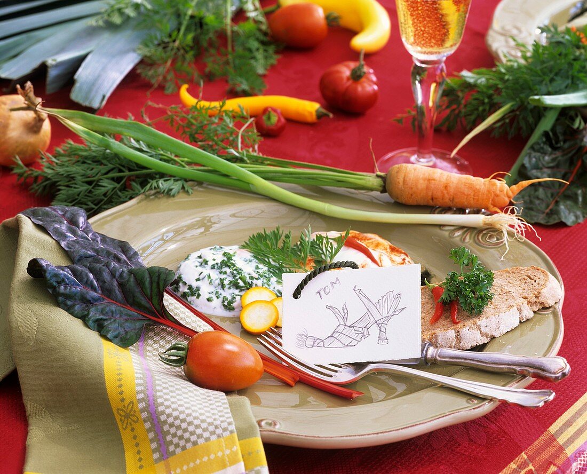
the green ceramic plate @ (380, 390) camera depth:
0.546 m.
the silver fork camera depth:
0.543 m.
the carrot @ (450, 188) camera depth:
0.657 m.
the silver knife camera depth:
0.517 m.
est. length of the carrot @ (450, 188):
0.129 m.
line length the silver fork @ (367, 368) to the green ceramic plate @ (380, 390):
0.016 m.
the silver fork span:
0.174 m.
